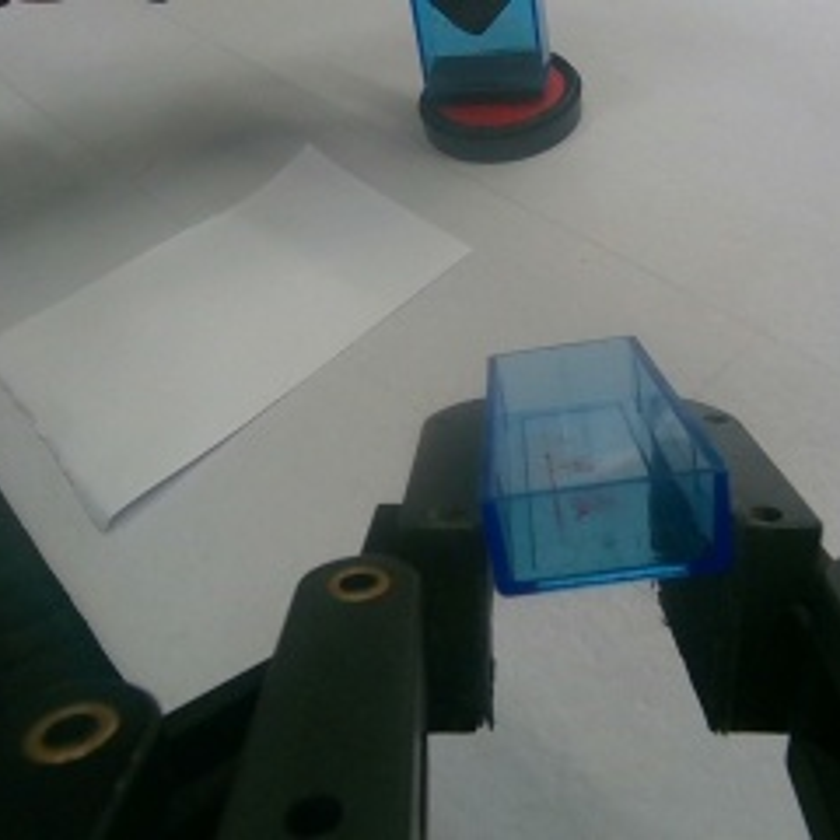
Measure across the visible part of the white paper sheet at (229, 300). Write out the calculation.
Actual size: about 15.0 cm
Endpoints: (42, 440), (373, 193)
Size in pixels = sqrt((373 - 42)^2 + (440 - 193)^2) = 413 px
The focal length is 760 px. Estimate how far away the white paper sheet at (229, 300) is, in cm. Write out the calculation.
Distance = focal length * actual size / size in pixels = 760 * 15.0 / 413 = 27.6 cm
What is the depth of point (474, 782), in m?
0.173
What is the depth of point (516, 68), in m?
0.298
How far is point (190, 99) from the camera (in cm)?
36.8
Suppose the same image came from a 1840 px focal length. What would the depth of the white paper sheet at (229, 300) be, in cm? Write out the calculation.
Distance = focal length * actual size / size in pixels = 1840 * 15.0 / 413 = 66.8 cm
